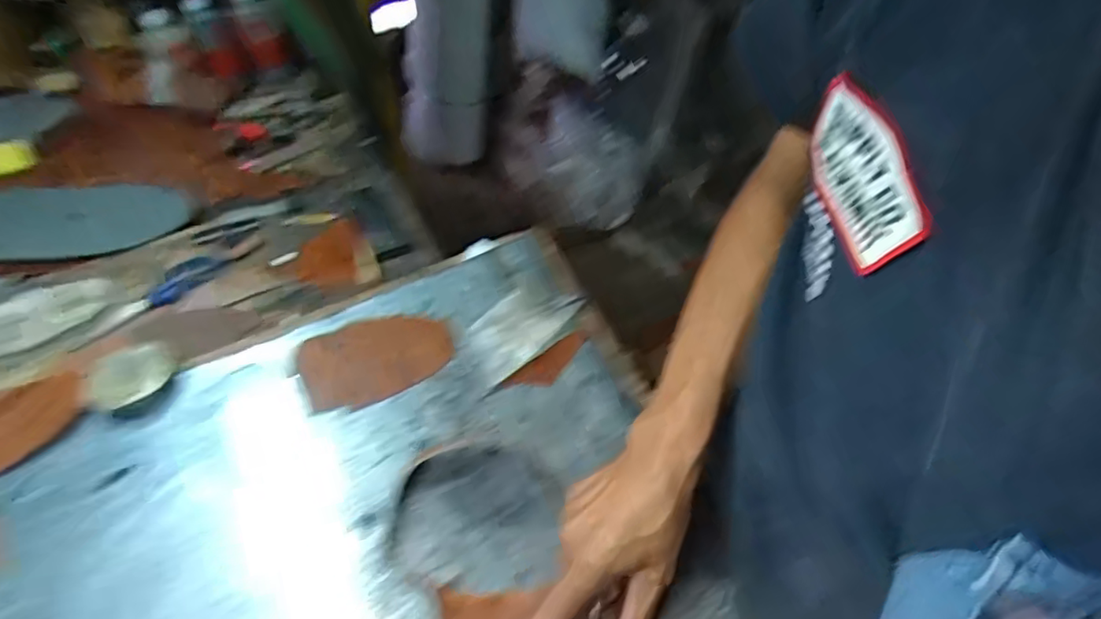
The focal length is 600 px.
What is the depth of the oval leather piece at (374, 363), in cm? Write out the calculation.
Endpoints: (302, 385), (449, 331)
Actual size ~ 15.7 cm
Apparent size = sqrt((449 - 302)**2 + (385 - 331)**2) = 157 px
Distance from the camera = focal length * actual size / apparent size = 600 * 15.7 / 157 = 60.0 cm
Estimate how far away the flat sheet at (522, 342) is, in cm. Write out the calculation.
Endpoints: (478, 375), (583, 300)
Actual size ~ 13.1 cm
Apparent size = sqrt((583 - 478)**2 + (375 - 300)**2) = 129 px
Distance from the camera = focal length * actual size / apparent size = 600 * 13.1 / 129 = 60.9 cm
